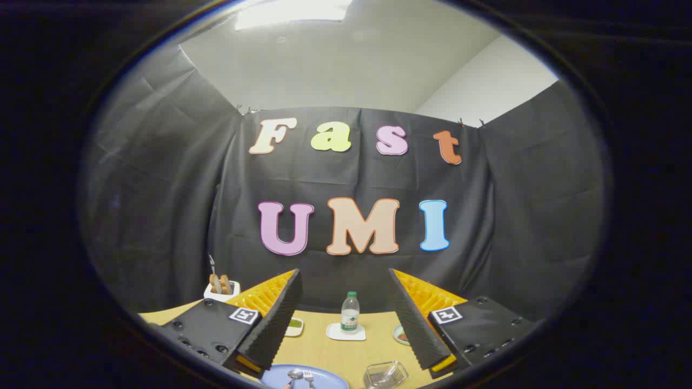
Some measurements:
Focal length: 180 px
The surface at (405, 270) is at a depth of 76.1 centimetres.
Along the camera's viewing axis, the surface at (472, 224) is 76.7 centimetres out.
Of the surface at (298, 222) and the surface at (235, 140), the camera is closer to the surface at (298, 222).
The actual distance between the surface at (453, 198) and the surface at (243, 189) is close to 115.3 centimetres.
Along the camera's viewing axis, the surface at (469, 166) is 87.6 centimetres out.
